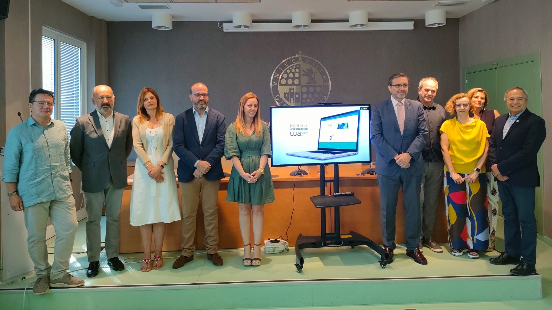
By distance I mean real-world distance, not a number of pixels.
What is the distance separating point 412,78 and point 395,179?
132 inches

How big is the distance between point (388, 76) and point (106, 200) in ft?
15.4

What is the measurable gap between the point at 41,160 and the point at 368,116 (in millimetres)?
2649

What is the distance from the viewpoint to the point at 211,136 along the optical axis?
10.9ft

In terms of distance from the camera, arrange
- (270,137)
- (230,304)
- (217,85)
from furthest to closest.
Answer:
(217,85), (270,137), (230,304)

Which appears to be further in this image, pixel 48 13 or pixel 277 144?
pixel 48 13

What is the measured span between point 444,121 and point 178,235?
2.76m

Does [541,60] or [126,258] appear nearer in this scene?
[126,258]

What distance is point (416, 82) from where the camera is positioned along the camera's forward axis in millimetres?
6129

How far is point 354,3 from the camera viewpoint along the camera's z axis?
5.17m

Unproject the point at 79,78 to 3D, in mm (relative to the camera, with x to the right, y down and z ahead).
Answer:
(-2791, -1094, 5434)

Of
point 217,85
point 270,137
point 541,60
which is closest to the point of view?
point 270,137

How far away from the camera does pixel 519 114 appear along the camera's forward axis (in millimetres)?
3107

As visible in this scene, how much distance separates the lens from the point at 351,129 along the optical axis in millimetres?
3408

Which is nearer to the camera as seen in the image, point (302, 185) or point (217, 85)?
point (302, 185)

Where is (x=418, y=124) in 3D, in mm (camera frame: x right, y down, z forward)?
(1244, -269, 3332)

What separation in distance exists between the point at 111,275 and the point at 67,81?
309 cm

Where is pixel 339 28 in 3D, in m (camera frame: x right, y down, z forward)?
(0.99, -1.98, 5.95)

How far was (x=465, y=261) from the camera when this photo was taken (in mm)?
3344

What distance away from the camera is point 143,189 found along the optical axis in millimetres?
3182

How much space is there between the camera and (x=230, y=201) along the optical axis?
3.27 metres

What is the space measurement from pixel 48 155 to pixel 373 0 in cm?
418

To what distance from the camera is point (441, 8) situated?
545cm
